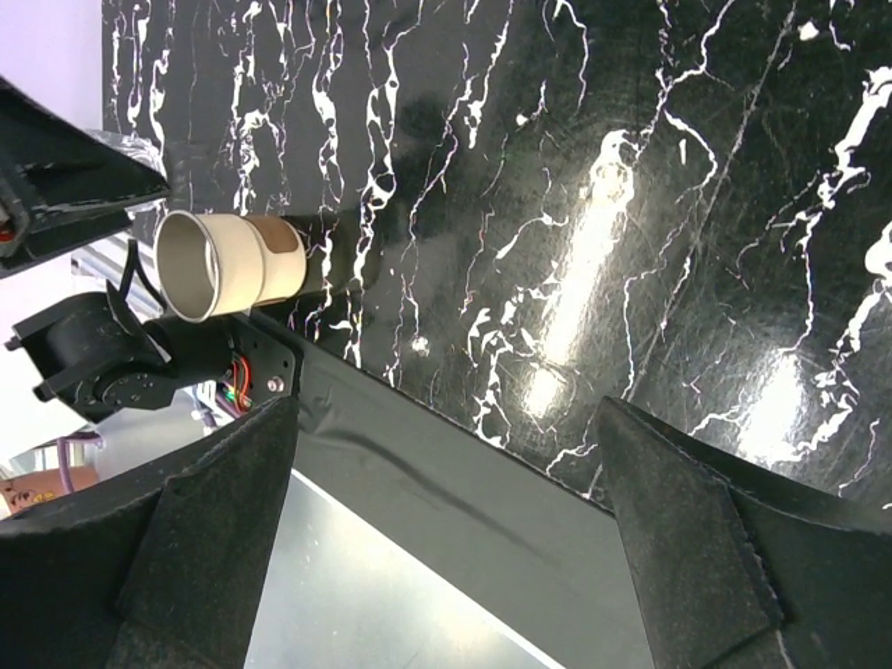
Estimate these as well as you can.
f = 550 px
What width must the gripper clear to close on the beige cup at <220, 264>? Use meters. 0.069 meters.
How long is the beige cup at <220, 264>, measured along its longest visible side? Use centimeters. 10.7 centimeters.
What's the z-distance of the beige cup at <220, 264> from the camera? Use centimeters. 36.2 centimeters.
